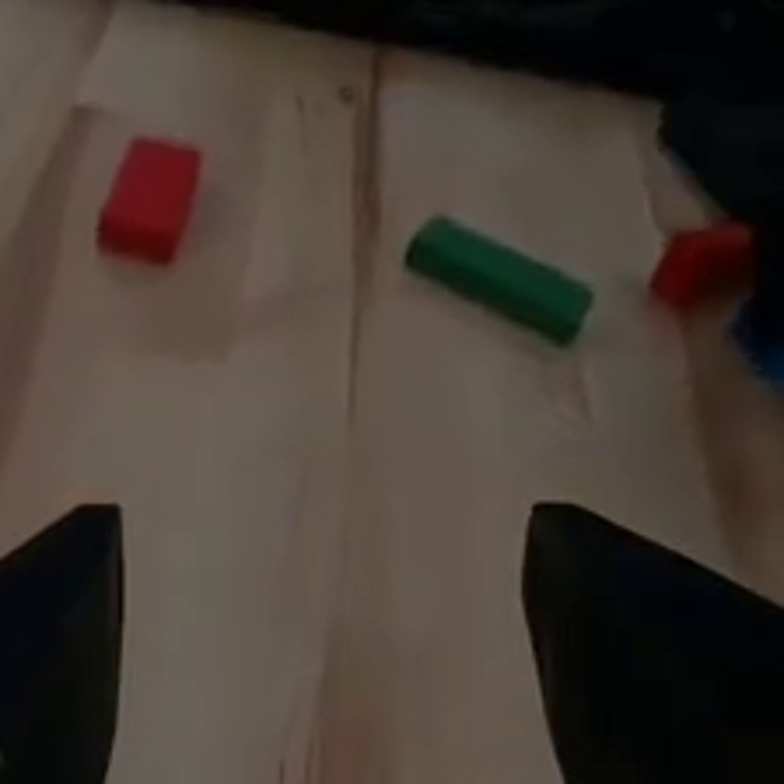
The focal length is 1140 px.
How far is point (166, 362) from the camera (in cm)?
41.4
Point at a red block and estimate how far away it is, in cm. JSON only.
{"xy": [159, 180], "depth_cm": 46.7}
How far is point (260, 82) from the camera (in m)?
0.569
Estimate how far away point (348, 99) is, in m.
0.567
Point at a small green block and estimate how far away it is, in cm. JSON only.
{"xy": [460, 257], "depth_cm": 46.5}
